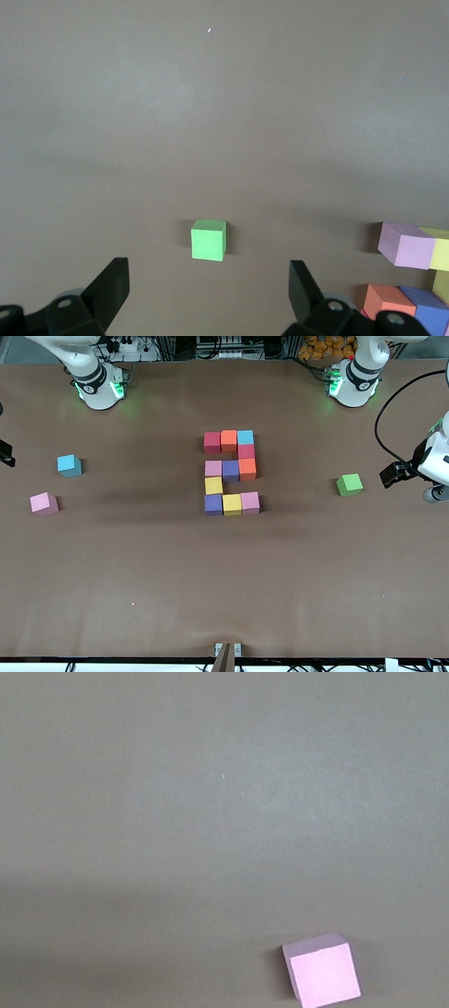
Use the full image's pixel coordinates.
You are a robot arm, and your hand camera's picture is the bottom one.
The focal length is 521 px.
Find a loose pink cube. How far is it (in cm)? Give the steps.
Pixel: (319, 972)
Edge pixels: (313, 936), (330, 1004)
Span in pixels = √((330 - 313)² + (1004 - 936)²) = 70 px
Actual span ≈ 7.5 cm
Distance = focal length × actual span / span in pixels = 521 × 7.5 / 70 = 55.8 cm
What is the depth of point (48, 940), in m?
0.59
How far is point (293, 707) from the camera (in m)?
0.55
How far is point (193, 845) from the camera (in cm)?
57.1
